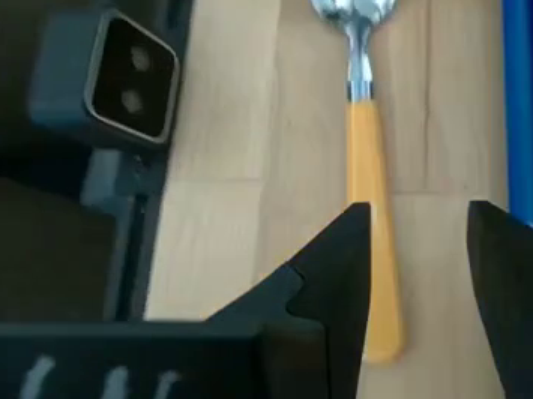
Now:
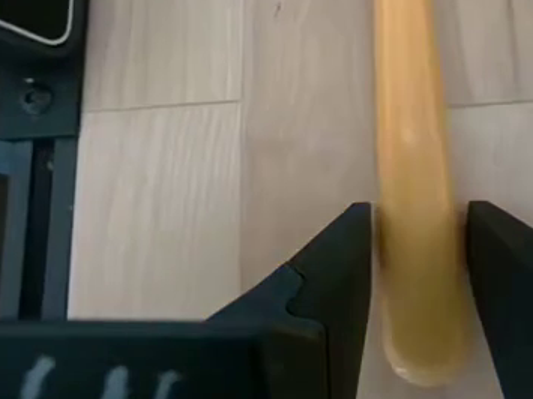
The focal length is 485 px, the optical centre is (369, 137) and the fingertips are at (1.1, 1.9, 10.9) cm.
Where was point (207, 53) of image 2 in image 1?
[245, 150]
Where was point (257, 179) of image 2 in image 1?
[267, 230]
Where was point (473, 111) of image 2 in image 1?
[403, 197]
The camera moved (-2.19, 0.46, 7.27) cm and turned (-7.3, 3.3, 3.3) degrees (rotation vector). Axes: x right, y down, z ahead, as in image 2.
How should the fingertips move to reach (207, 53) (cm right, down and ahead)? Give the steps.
Same point in image 1: (245, 150)
Lens distortion: small
With the camera's turn undone = (245, 150) rotated by (7.3, -3.3, -3.3) degrees = (213, 96)
Parallax in y = 96 - 53 = 43 px
Pixels from centre = 96 - 137 = -41 px
Depth = (focal length * move down - pixels from centre * move ahead) / parallax = (485 * 0.46 - (-41) * 7.27) / 43 = (223.1 - (-298.07)) / 43 = 521.17 / 43 = 12.1 cm
Right of the camera = (x - centre x) * depth / focal length = (207 - 369) * 12.1 / 485 = -4.0 cm
Down from the camera = (y - centre y) * depth / focal length = (53 - 137) * 12.1 / 485 = -2.1 cm
Offset = (right, down, depth) - fingertips = (-4.0, -2.1, 12.1) - (1.1, 1.9, 10.9) = (-5.1, -4.0, 1.2) cm
Is that point where the fingertips would close? no
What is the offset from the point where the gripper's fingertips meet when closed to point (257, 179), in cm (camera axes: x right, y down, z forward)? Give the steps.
Same point in image 1: (267, 230)
Lens distortion: small
With the camera's turn undone = (267, 230) rotated by (7.3, -3.3, -3.3) degrees = (243, 174)
Parallax in x = 243 - 257 = -14 px
Pixels from centre = 243 - 369 = -126 px
Depth = (focal length * move right - pixels from centre * move ahead) / parallax = (485 * (-2.19) - (-126) * 7.27) / (-14) = (-1062.15 - (-916.02)) / (-14) = -146.13 / (-14) = 10.4 cm
Right of the camera = (x - centre x) * depth / focal length = (257 - 369) * 10.4 / 485 = -2.4 cm
Down from the camera = (y - centre y) * depth / focal length = (179 - 137) * 10.4 / 485 = 0.9 cm
Offset = (right, down, depth) - fingertips = (-2.4, 0.9, 10.4) - (1.1, 1.9, 10.9) = (-3.5, -1.0, -0.5) cm
Is that point where the fingertips would close? maybe
